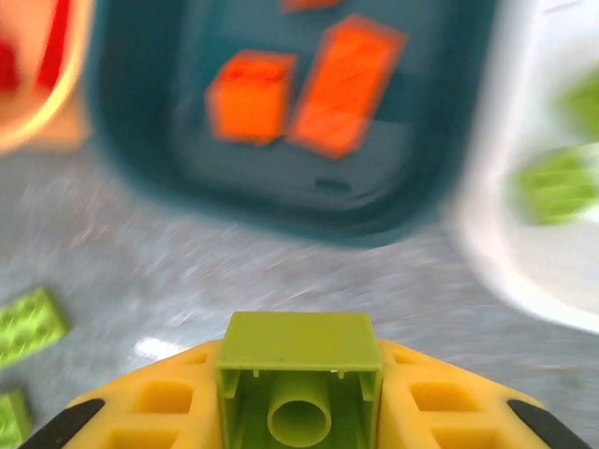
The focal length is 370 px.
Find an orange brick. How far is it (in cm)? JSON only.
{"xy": [358, 55], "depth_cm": 19.0}
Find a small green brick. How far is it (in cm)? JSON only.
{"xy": [558, 189], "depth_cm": 18.2}
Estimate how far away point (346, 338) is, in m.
0.076
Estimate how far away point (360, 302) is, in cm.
21.5
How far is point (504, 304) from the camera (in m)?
0.210
